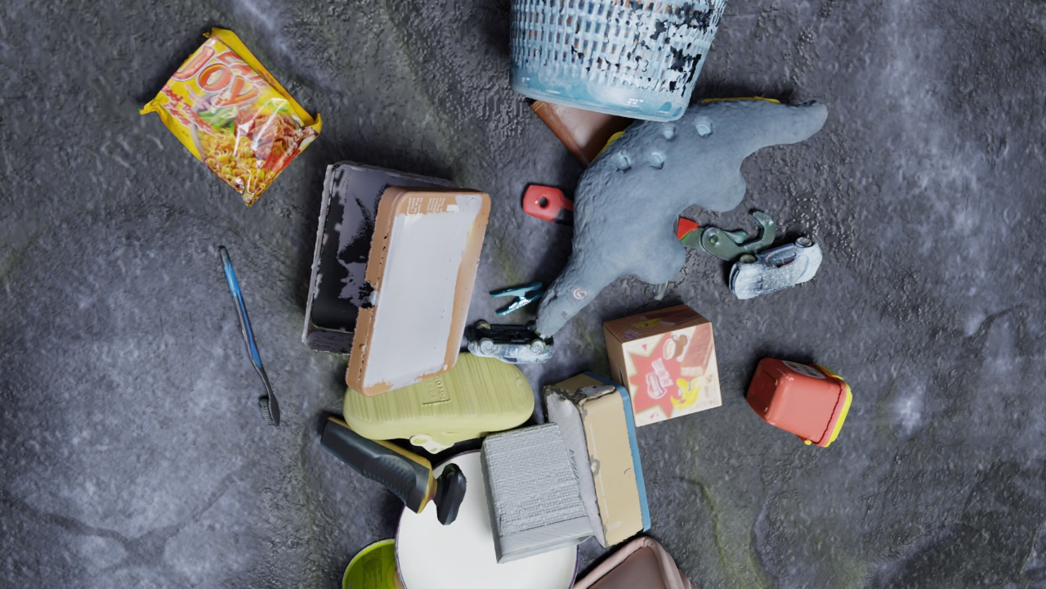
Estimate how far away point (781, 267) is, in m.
0.777
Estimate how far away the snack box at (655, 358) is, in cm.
78.0
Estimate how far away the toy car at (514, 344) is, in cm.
76.9
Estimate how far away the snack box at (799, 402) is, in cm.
80.9
